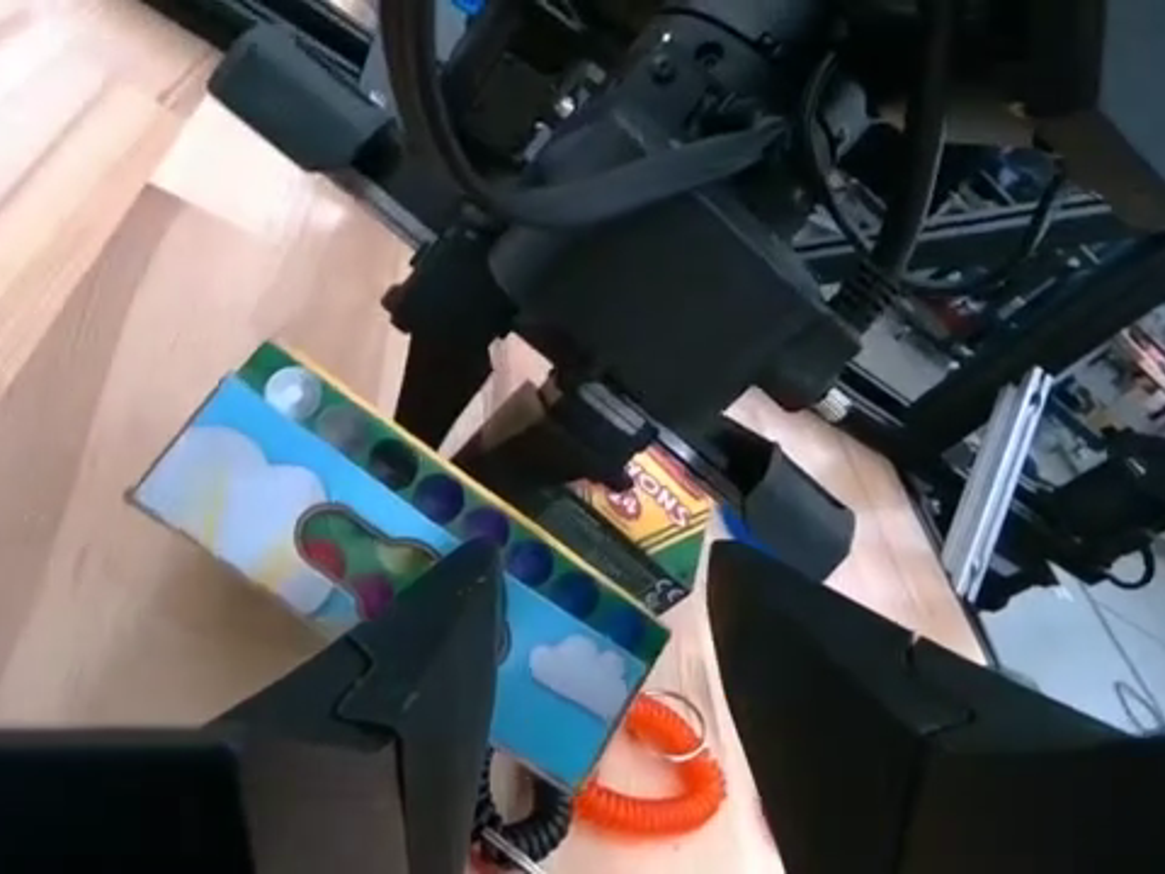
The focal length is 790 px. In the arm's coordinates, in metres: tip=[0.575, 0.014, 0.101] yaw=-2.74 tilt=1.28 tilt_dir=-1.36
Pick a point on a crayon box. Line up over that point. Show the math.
Crayon box: at (389, 508)
Where the gripper would land: (327, 846)
Offset right in the picture ≈ -0.029 m (as if seen from straight overhead; perspective puts the point's pixel right of the landing spot)
Offset up in the picture ≈ 0.012 m
Picture right, in the arm's axes = (cos(yaw), sin(yaw)) = (cos(-2.74), sin(-2.74)) = (-0.920, -0.391)
Picture up, in the arm's axes = (-sin(yaw), cos(yaw)) = (0.391, -0.920)
Move = offset right × picture right + offset up × picture up = -0.029 × (-0.920, -0.391) + 0.012 × (0.391, -0.920) = (0.031, 0.000) m
New position = tip + move = (0.575, 0.014) + (0.031, 0.000) = (0.606, 0.014) m
Distance to move = √(0.031² + 0.000²) = 0.031 m
Lined up before the move (within 0.02 m)? 0.031 ≥ 0.02, so no
